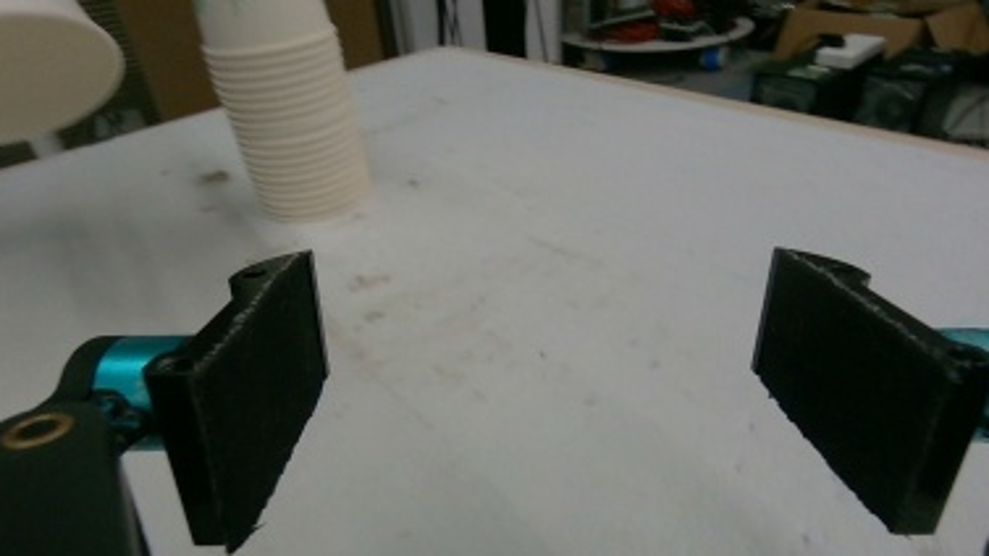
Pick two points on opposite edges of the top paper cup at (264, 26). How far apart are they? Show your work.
Real span ≈ 6.6 cm
Opposite edges: (200, 26), (331, 26)
Span in pixels = 331 − 200 = 131 px
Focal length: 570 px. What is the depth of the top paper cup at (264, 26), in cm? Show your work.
Depth = focal length × real span ÷ span in pixels = 570 × 6.6 ÷ 131 = 28.7 cm
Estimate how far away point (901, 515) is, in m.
0.072
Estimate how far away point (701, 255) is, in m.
0.282
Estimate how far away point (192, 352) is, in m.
0.071
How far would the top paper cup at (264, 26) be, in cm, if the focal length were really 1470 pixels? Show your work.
Depth = focal length × real span ÷ span in pixels = 1470 × 6.6 ÷ 131 = 74.1 cm
